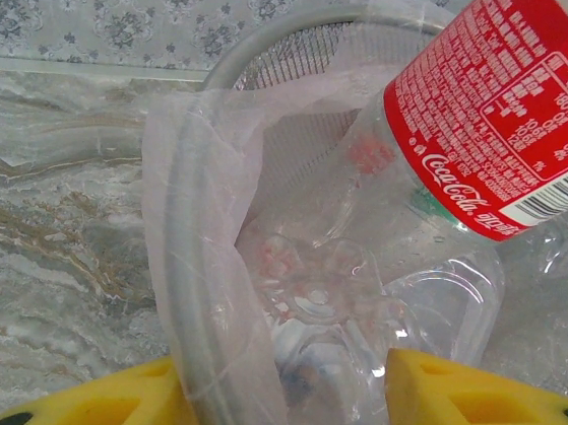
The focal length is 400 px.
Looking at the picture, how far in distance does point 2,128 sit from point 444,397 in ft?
1.48

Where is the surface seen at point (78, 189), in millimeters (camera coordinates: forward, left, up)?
(382, 196, 22)

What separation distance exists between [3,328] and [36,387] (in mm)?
53

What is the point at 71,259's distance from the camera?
0.34 m

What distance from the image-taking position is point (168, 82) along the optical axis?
506 mm

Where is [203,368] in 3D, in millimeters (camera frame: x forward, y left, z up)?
(74, 15, -30)

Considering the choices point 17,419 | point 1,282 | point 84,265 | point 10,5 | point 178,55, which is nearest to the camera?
point 17,419

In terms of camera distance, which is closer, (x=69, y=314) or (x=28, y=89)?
(x=69, y=314)

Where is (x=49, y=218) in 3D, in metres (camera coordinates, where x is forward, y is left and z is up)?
(0.356, 0.210, -0.006)

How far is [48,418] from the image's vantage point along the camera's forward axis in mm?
61

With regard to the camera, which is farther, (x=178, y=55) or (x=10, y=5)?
(x=178, y=55)

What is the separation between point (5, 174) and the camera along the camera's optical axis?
36.1 centimetres

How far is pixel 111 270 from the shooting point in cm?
35.3

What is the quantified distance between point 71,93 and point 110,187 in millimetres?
128

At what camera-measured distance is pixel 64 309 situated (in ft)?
1.05

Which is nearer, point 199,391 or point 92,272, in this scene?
point 199,391

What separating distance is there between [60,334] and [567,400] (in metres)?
0.34

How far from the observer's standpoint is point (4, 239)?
33.1cm

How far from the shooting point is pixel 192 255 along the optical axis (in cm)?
8.5

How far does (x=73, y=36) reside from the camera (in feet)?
1.50

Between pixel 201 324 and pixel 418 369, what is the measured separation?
43mm

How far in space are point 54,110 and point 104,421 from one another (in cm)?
43.0

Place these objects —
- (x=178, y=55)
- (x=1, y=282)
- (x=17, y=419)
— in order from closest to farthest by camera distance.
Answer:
(x=17, y=419) < (x=1, y=282) < (x=178, y=55)
